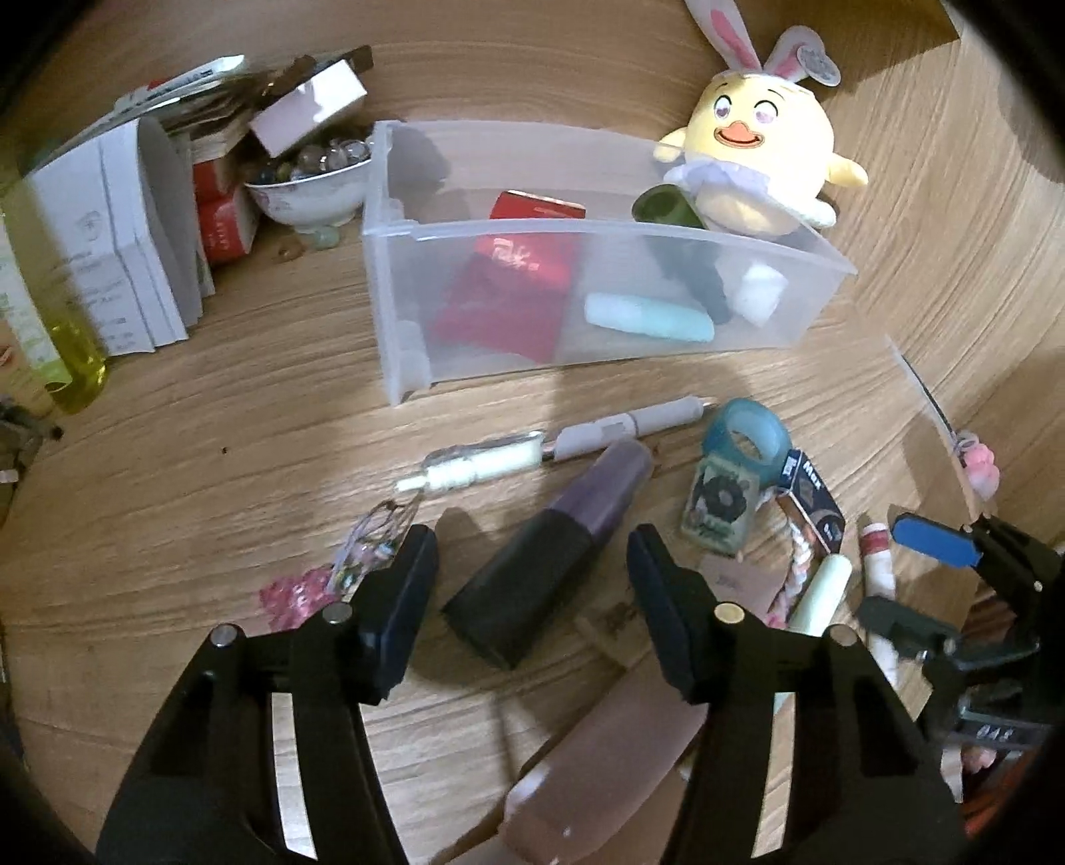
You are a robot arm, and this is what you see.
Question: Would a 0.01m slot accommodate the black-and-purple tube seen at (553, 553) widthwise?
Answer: No.

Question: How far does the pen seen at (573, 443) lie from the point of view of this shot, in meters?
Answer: 0.150m.

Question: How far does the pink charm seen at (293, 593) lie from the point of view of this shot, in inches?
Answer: 4.3in.

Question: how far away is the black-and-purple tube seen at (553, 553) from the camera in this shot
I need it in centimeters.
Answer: 10.7cm.

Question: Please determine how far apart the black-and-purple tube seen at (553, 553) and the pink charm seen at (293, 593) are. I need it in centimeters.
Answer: 8.5cm.

